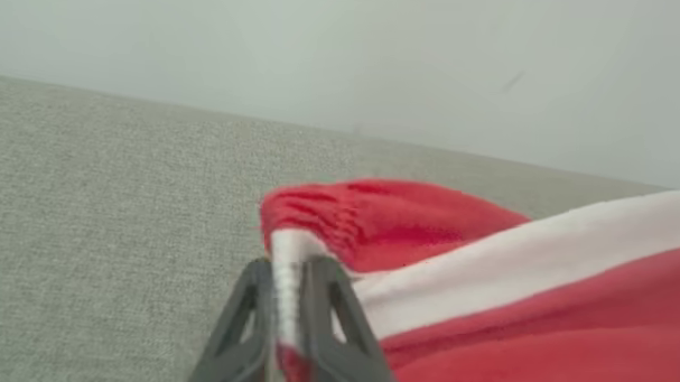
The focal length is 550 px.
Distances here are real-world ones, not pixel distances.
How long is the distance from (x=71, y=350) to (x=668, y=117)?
0.552 meters

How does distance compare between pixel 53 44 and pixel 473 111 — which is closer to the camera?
pixel 53 44

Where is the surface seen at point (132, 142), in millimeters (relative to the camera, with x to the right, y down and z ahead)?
(-90, -21, 233)

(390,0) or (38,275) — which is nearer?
(38,275)

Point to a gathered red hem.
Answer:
(371,214)

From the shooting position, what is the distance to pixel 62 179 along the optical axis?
0.635 feet

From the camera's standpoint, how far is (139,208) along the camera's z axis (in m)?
0.189

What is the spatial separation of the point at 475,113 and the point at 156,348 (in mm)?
412

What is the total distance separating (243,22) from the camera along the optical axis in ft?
1.407

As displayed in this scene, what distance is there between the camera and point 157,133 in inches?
9.80

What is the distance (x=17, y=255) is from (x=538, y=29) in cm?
43.3

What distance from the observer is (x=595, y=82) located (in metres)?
0.502

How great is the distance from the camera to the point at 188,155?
0.234 meters

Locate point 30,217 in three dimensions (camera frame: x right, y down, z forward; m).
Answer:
(-0.102, 0.008, 0.169)

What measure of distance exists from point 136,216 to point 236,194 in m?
0.043

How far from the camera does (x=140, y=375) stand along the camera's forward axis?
0.129 meters

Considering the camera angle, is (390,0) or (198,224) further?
(390,0)

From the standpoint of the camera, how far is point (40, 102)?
0.819ft
